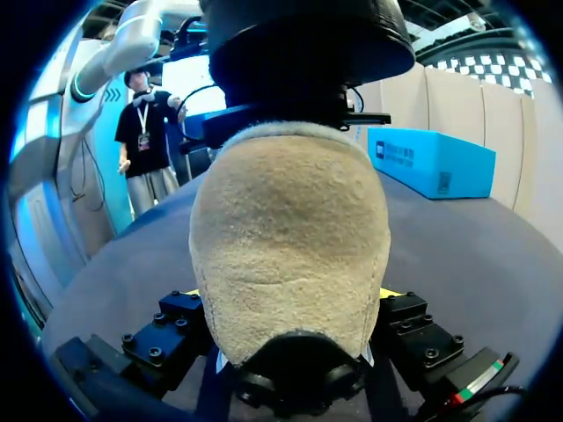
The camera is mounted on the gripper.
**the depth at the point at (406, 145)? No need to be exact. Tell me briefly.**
It's about 368 millimetres away.

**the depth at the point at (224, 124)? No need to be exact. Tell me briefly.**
It's about 92 millimetres away.

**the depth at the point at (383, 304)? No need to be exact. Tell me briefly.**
It's about 74 millimetres away.

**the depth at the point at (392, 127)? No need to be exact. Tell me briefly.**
It's about 1491 millimetres away.

